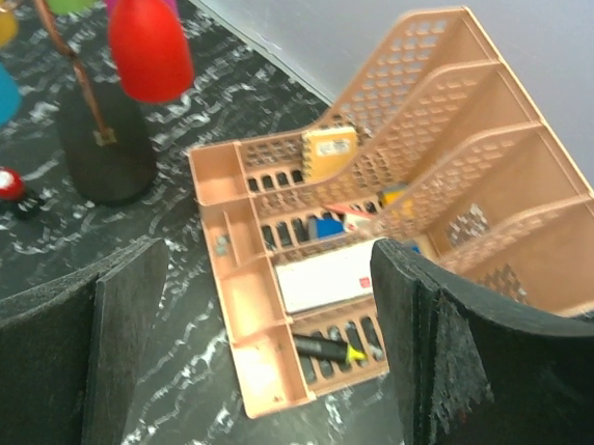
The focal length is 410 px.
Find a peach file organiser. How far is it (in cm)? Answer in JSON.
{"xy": [497, 205], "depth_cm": 45.8}
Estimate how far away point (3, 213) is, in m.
0.55
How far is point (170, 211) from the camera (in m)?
0.58
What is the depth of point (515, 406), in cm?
6.4
